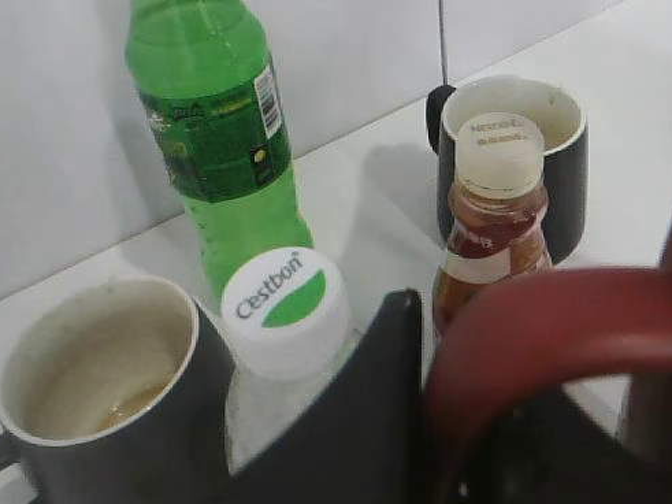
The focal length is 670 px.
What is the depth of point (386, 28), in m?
0.486
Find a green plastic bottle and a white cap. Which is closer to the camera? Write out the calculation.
Green plastic bottle: at (205, 119), depth ≈ 29.0 cm
White cap: at (283, 336), depth ≈ 16.7 cm
Comparison: 16.7 < 29.0
Answer: white cap
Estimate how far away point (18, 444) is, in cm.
24.3
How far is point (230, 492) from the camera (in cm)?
6.3
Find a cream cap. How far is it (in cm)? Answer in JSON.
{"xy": [500, 159], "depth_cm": 23.5}
